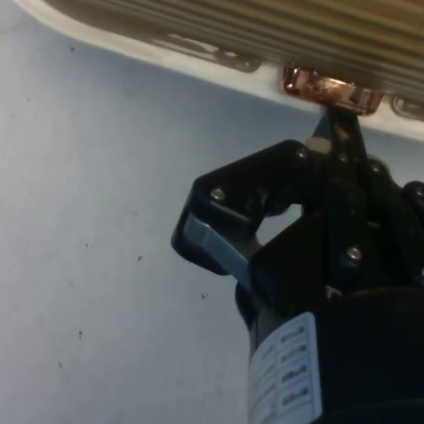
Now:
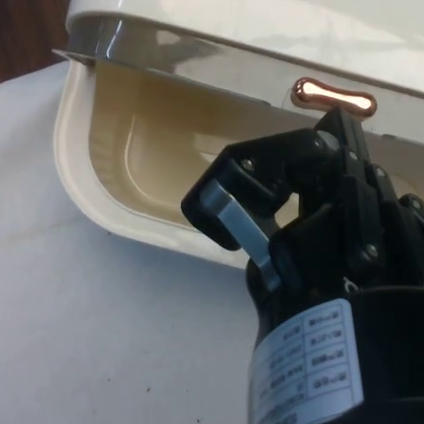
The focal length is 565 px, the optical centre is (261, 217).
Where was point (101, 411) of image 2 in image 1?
[79, 283]
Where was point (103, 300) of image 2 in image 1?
[71, 144]
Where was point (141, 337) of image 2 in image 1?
[126, 195]
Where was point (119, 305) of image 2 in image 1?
[94, 151]
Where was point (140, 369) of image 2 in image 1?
[127, 234]
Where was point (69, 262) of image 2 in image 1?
[18, 89]
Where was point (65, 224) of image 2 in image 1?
[7, 31]
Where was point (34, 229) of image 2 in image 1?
out of view
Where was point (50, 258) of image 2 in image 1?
out of view
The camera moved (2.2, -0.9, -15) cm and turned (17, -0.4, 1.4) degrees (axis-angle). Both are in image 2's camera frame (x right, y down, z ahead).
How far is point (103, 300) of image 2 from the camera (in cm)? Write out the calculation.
Match in image 1: (71, 144)
Lens distortion: small
Without the rotation = (71, 144) rotated by (-17, 0.4, -1.4) degrees = (74, 318)
Shift in x = 74 - 103 = -29 px
Pixels from centre = 74 - 261 = -187 px
Depth = (focal length * move right - pixels from centre * move ahead) / shift = (565 * 2.2 - (-187) * (-15)) / (-29) = (1243 - 2805) / (-29) = -1562 / (-29) = 53.9 cm
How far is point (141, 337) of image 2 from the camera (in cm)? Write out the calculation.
Match in image 1: (126, 195)
Lens distortion: small
Without the rotation = (126, 195) rotated by (-17, 0.4, -1.4) degrees = (127, 369)
Shift in y = 369 - 337 = 32 px
Pixels from centre = 369 - 217 = 152 px
Depth = (focal length * move down - pixels from centre * move ahead) / shift = (565 * (-0.9) - 152 * (-15)) / 32 = (-508.5 - (-2280)) / 32 = 1771.5 / 32 = 55.4 cm
